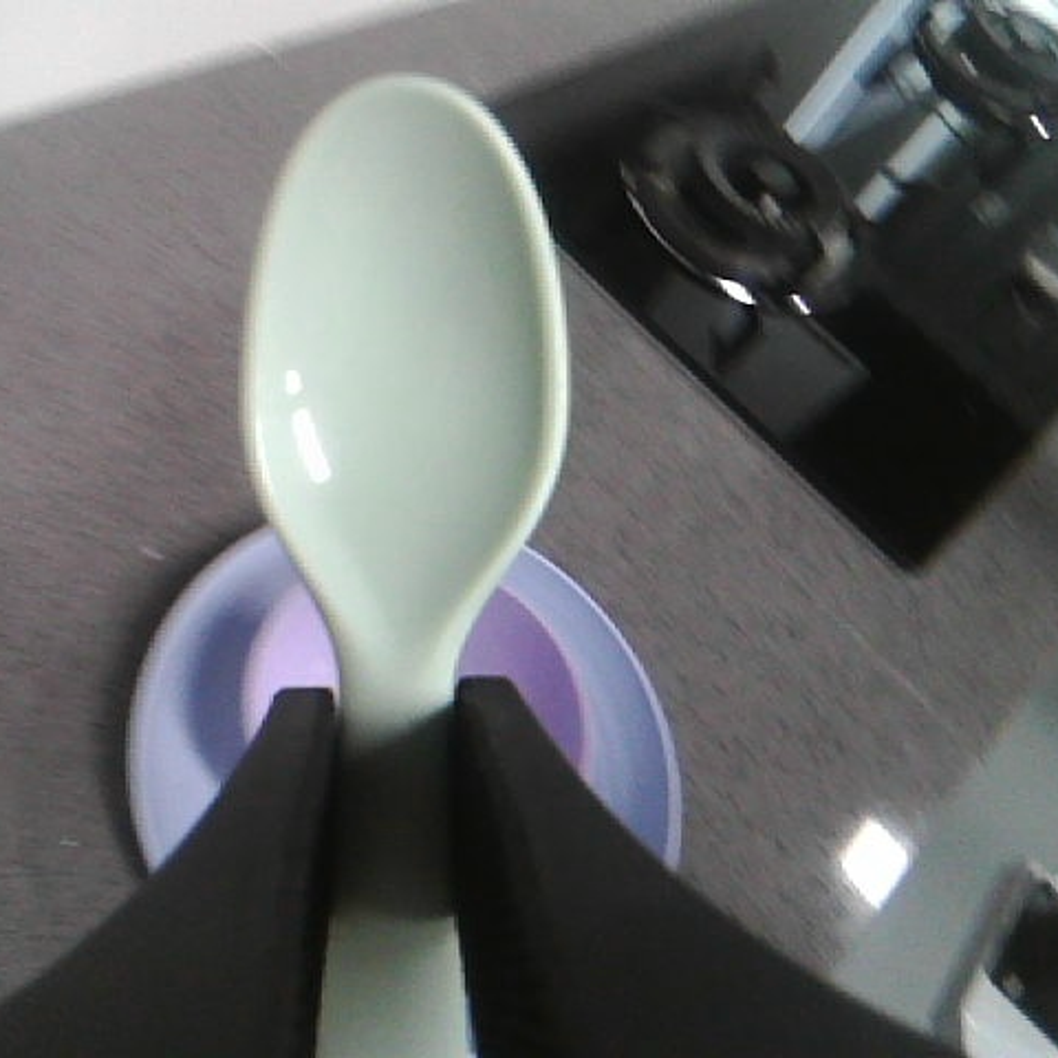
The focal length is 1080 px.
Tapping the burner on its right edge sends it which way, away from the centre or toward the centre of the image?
toward the centre

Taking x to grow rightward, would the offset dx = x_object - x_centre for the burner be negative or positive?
positive

